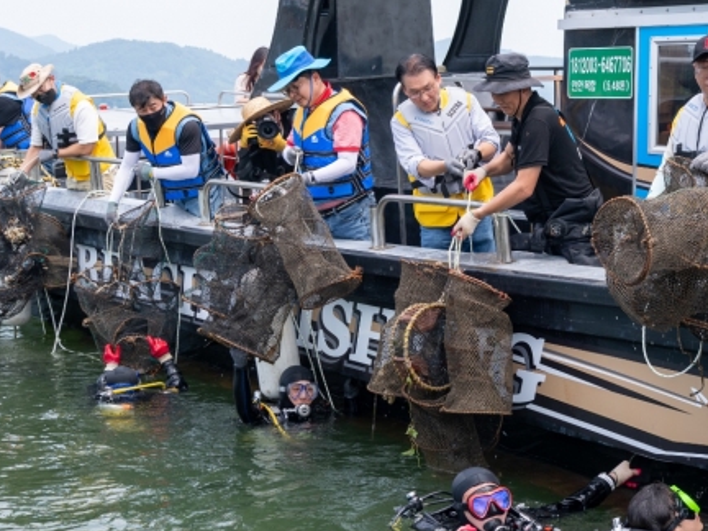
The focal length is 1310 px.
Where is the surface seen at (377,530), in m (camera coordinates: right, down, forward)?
(0.12, 1.32, 6.61)

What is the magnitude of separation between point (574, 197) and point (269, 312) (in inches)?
79.9

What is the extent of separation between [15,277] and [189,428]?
2711mm

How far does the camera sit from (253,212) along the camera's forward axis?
25.0 ft

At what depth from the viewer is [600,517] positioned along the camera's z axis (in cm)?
658

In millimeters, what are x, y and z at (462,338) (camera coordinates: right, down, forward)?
(549, 367, 6622)

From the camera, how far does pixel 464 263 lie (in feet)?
23.4

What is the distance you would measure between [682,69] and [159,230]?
4.20m

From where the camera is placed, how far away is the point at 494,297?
6686mm

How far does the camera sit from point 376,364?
23.1ft

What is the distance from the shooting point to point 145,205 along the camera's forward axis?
31.6 feet

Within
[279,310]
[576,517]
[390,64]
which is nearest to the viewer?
[576,517]

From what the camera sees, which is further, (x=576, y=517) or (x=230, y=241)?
(x=230, y=241)

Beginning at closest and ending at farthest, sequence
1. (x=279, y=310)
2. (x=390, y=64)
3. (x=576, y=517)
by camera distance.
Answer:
(x=576, y=517) → (x=279, y=310) → (x=390, y=64)

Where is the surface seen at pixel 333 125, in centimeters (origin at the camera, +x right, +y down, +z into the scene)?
(-12, -86, 801)

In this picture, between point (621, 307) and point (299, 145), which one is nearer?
point (621, 307)

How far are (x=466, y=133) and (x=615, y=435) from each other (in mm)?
2096

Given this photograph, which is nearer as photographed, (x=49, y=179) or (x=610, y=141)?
(x=610, y=141)

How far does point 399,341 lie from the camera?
22.0 feet

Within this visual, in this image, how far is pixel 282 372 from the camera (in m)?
8.31

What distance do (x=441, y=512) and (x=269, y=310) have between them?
2.04 meters

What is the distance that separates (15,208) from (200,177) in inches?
74.8

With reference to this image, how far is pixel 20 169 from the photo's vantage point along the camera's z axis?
11.4 metres
